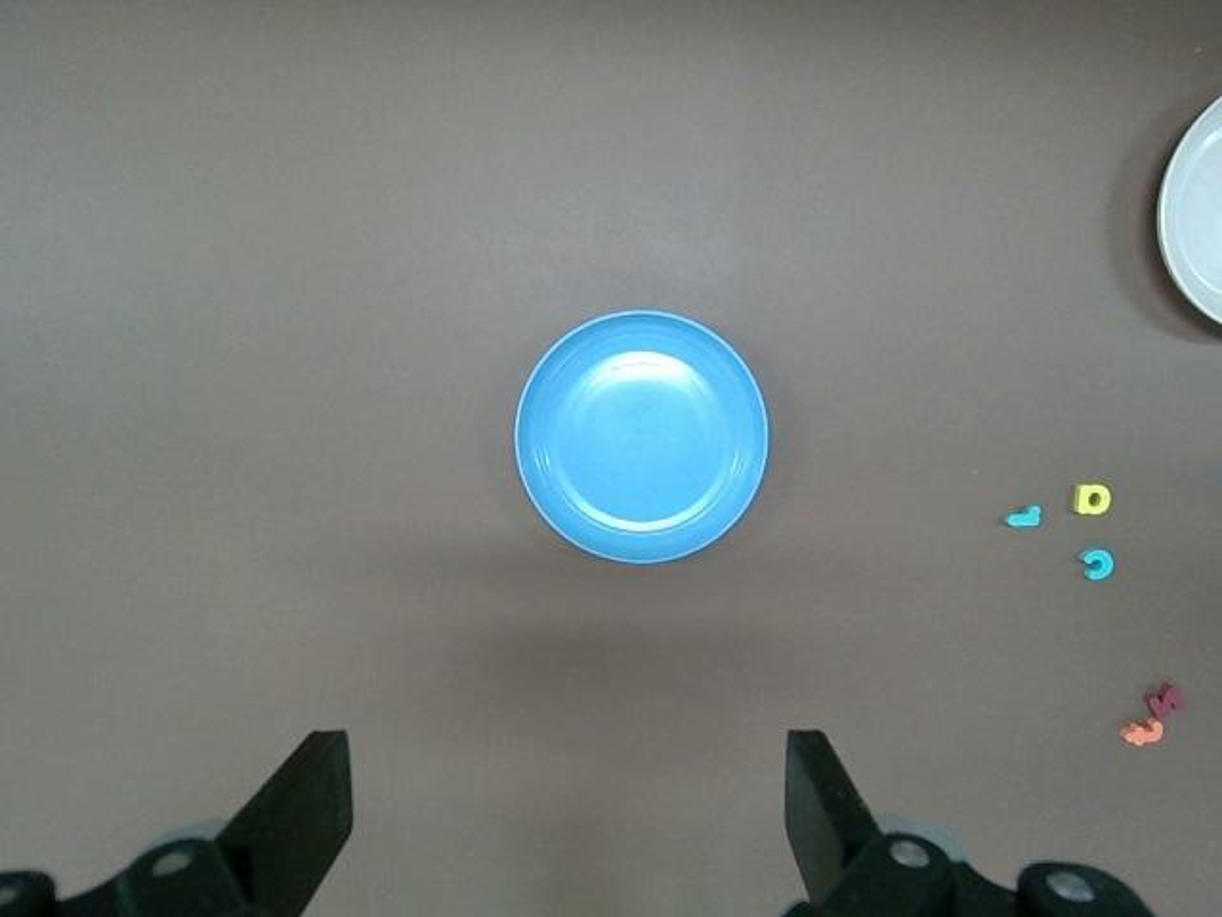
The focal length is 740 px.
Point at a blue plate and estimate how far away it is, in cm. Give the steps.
Position in the image: (642, 419)
Edges: (516, 437), (768, 437)
Span in pixels = 768 − 516 = 252 px
Actual span ≈ 19.6 cm
Distance = focal length × actual span / span in pixels = 740 × 19.6 / 252 = 57.6 cm
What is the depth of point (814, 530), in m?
0.603
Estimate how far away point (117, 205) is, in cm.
57.9
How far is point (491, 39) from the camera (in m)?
0.560
